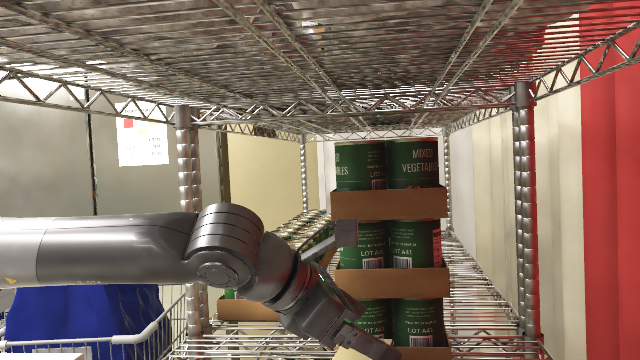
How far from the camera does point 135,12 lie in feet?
1.211

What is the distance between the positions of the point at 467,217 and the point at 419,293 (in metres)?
1.574

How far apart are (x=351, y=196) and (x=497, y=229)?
118.6 centimetres

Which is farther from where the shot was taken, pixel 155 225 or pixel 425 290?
pixel 425 290

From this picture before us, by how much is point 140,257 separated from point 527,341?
63.4 cm

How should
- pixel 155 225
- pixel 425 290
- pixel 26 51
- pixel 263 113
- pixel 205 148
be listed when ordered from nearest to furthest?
pixel 26 51
pixel 155 225
pixel 425 290
pixel 263 113
pixel 205 148

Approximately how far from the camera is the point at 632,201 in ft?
2.444

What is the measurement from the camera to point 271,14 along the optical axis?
13.62 inches

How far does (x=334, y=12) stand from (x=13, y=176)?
8.539 feet

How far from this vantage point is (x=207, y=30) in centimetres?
42.3

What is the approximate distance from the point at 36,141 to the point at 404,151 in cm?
232.2

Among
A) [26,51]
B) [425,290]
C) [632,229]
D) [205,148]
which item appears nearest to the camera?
[26,51]

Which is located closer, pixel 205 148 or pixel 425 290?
pixel 425 290

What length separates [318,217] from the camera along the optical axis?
1743mm

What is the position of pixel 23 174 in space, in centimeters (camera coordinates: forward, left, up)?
(247.6, 146.4, 2.7)

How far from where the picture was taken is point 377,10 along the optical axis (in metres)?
0.378

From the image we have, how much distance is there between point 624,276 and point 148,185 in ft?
6.790

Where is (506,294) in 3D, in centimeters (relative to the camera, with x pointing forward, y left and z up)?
(162.8, -60.6, -37.2)

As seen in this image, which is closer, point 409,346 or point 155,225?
point 155,225

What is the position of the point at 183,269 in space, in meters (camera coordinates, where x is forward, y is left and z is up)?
(0.495, 0.135, -0.088)

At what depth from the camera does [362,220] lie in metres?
0.701

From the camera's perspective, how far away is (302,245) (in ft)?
1.762

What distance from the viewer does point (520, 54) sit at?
570 mm
